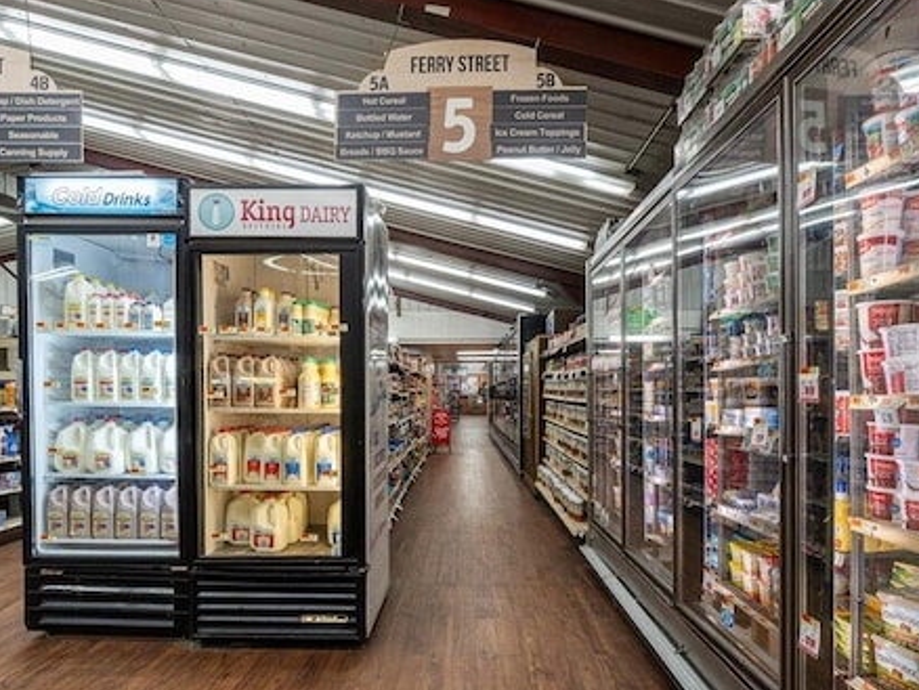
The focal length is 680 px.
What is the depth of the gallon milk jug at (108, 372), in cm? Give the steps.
Edges: (107, 349), (108, 402)
Actual span ≈ 30.7 cm
Span in the image = √((108 - 107)² + (402 - 349)²) = 53 px
Depth = focal length · actual span / span in the image = 680 · 30.7 / 53 = 393.9 cm
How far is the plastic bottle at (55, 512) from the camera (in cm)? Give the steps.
Edges: (57, 485), (56, 541)
Actual span ≈ 32.5 cm
Span in the image = √((57 - 56)² + (541 - 485)²) = 56 px
Depth = focal length · actual span / span in the image = 680 · 32.5 / 56 = 394.6 cm
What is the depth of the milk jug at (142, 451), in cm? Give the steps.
Edges: (145, 421), (143, 475)
Actual span ≈ 31.3 cm
Span in the image = √((145 - 143)² + (475 - 421)²) = 54 px
Depth = focal length · actual span / span in the image = 680 · 31.3 / 54 = 394.1 cm
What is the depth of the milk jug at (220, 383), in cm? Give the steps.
Edges: (218, 354), (218, 406)
Actual span ≈ 29.6 cm
Span in the image = 406 - 354 = 52 px
Depth = focal length · actual span / span in the image = 680 · 29.6 / 52 = 387.1 cm
